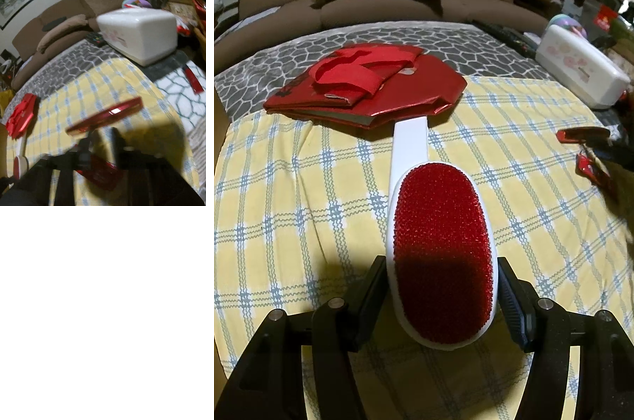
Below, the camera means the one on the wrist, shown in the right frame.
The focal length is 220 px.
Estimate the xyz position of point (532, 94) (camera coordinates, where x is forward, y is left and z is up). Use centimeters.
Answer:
(23.9, -14.5, 15.9)

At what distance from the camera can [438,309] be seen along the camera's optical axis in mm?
91

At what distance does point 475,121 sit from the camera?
19.0cm

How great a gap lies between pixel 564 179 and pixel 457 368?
0.596ft

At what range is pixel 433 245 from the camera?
0.106 metres

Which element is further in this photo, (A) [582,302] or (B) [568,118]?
(B) [568,118]

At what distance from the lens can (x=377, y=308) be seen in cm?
9.0

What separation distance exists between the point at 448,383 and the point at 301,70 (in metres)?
0.353

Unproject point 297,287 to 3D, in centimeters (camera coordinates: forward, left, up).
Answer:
(10.8, 7.7, -4.6)

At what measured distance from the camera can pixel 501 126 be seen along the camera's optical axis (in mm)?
192

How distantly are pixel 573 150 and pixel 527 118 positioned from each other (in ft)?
0.211

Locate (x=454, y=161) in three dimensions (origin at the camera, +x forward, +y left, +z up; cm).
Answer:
(16.5, -2.4, 3.8)

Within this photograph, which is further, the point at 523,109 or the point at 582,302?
the point at 523,109

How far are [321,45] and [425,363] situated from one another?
0.417m

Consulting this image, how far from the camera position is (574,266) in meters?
0.135

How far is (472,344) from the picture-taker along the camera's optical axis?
107 millimetres

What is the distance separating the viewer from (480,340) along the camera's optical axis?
0.108 metres

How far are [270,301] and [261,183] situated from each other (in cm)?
8.8

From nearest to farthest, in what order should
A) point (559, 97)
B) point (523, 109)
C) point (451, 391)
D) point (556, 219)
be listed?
1. point (451, 391)
2. point (556, 219)
3. point (523, 109)
4. point (559, 97)

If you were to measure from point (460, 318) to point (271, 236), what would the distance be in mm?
126

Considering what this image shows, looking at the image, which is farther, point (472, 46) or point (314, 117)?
point (472, 46)

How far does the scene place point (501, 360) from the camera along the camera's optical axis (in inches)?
4.04

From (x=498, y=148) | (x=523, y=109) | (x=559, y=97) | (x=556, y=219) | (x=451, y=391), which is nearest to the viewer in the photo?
(x=451, y=391)
